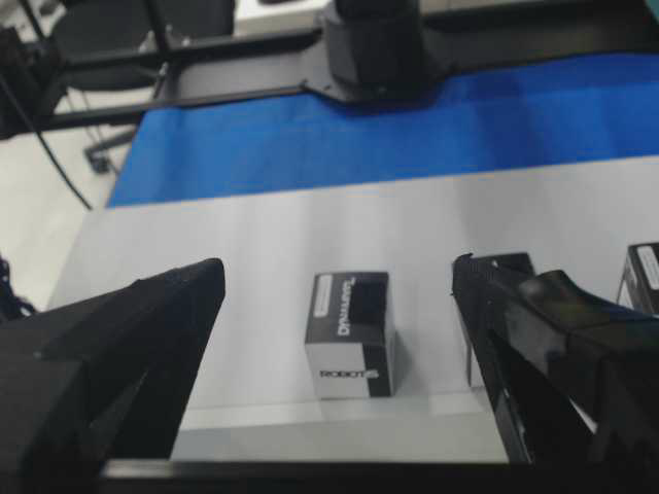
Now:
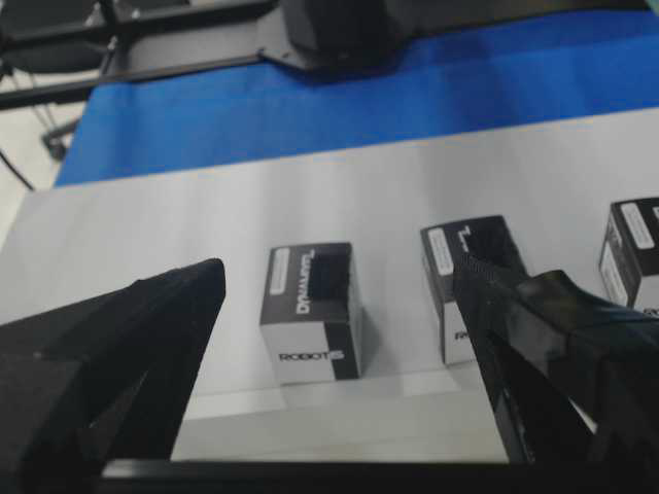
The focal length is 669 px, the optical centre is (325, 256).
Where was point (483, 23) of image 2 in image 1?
[516, 63]
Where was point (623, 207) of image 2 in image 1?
[639, 249]
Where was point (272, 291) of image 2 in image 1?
[316, 314]
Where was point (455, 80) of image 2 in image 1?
[488, 118]
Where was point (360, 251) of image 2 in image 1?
[397, 281]
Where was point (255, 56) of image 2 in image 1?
[298, 87]
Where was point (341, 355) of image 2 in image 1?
[376, 374]
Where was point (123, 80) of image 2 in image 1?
[173, 106]
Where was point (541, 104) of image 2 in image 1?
[569, 144]
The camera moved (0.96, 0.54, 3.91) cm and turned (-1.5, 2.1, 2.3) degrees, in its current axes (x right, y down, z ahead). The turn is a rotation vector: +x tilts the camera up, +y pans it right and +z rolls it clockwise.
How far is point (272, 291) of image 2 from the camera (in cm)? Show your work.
In image 1: (316, 314)
Lens distortion: small
Corrected for the turn = (316, 314) rotated by (1.5, -2.1, -2.3) degrees = (293, 297)
Shift in x = 293 - 272 = 21 px
Pixels from centre = 293 - 325 = -32 px
Depth = (focal length × move right - pixels from centre × move ahead) / shift = (669 × 0.96 - (-32) × 3.91) / 21 = (642.24 - (-125.12)) / 21 = 767.36 / 21 = 36.5 cm
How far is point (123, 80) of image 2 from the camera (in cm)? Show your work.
In image 1: (173, 106)
Lens distortion: small
Corrected for the turn = (173, 106) rotated by (1.5, -2.1, -2.3) degrees = (140, 93)
Shift in x = 140 - 123 = 17 px
Pixels from centre = 140 - 325 = -185 px
Depth = (focal length × move right - pixels from centre × move ahead) / shift = (669 × 0.96 - (-185) × 3.91) / 17 = (642.24 - (-723.35)) / 17 = 1365.59 / 17 = 80.3 cm
